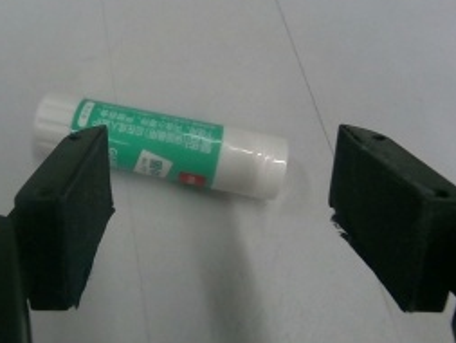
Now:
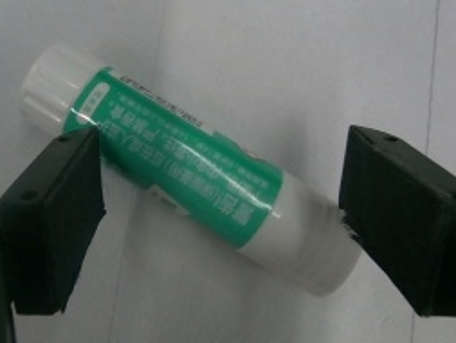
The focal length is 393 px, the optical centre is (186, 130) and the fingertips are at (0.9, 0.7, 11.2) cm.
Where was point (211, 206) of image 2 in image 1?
[185, 148]
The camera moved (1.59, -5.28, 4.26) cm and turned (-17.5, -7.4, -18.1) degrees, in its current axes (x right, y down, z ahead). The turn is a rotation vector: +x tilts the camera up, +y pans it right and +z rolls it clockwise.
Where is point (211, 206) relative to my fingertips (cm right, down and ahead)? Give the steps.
Same point in image 1: (185, 148)
Lens distortion: small
With the camera's turn undone = (185, 148) rotated by (17.5, 7.4, 18.1) degrees = (250, 34)
Parallax in y = 34 - 206 = -172 px
Pixels from centre = 34 - 130 = -96 px
Depth = (focal length * move down - pixels from centre * move ahead) / parallax = (393 * (-5.28) - (-96) * 4.26) / (-172) = (-2075.04 - (-408.96)) / (-172) = -1666.08 / (-172) = 9.7 cm
Right of the camera = (x - centre x) * depth / focal length = (211 - 186) * 9.7 / 393 = 0.6 cm
Down from the camera = (y - centre y) * depth / focal length = (206 - 130) * 9.7 / 393 = 1.9 cm
Offset = (right, down, depth) - fingertips = (0.6, 1.9, 9.7) - (0.9, 0.7, 11.2) = (-0.3, 1.2, -1.5) cm
Between the fingers? yes
